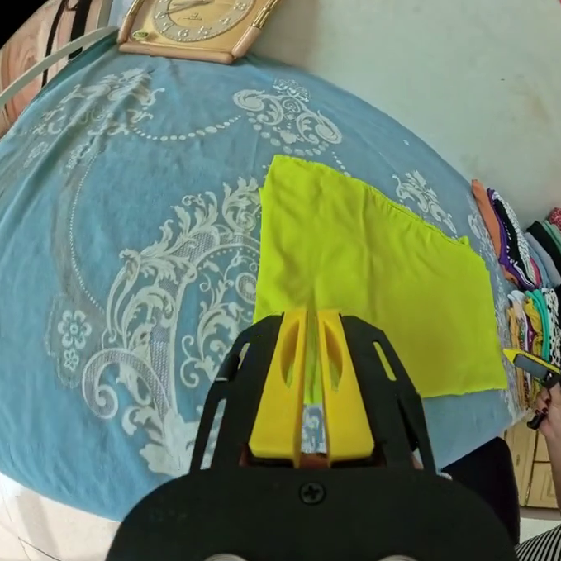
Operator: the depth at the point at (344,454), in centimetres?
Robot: Approximately 5.2 cm.
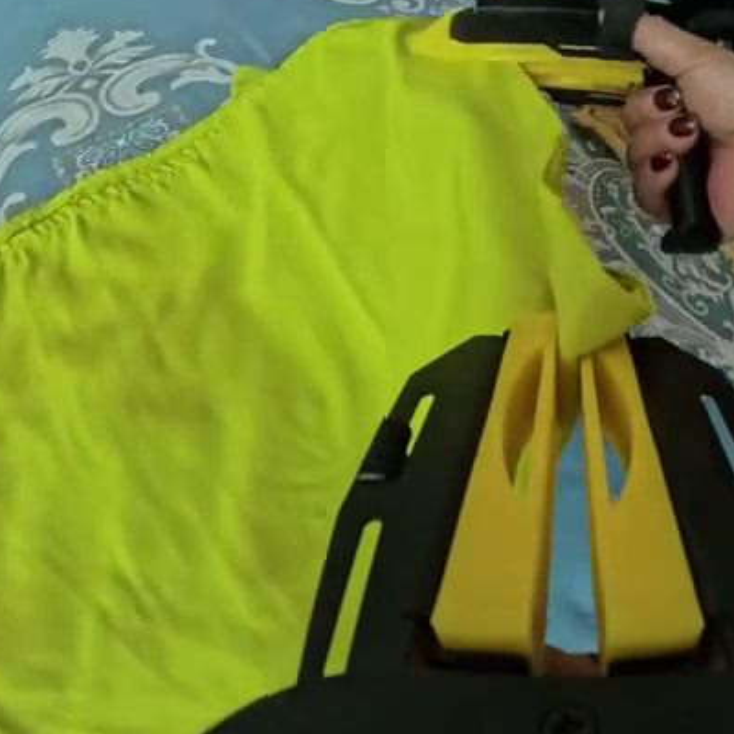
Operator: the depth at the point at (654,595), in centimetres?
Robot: Approximately 5.9 cm.
